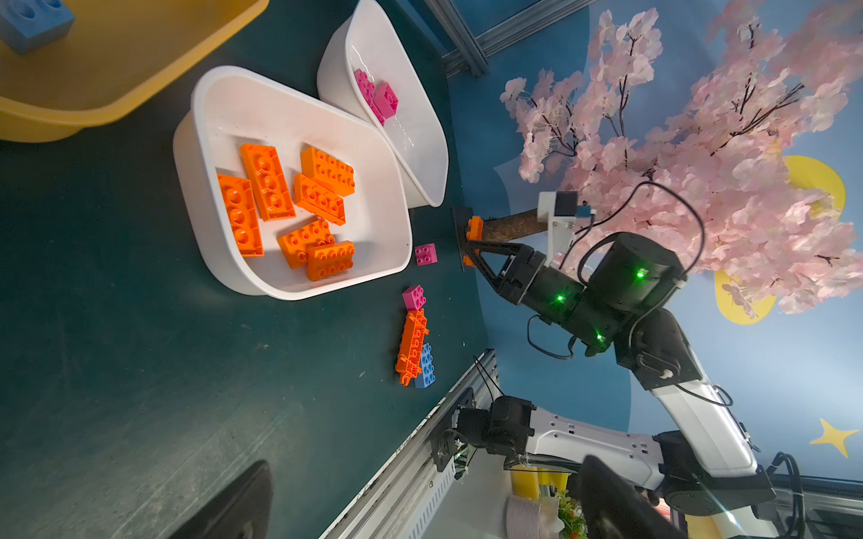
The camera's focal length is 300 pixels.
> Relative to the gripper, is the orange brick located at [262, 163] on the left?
Yes.
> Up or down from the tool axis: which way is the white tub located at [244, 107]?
up
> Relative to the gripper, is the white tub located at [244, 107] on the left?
Yes.
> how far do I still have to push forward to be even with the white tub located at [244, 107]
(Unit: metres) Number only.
0.228
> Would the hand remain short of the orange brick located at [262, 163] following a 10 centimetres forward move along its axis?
Yes.
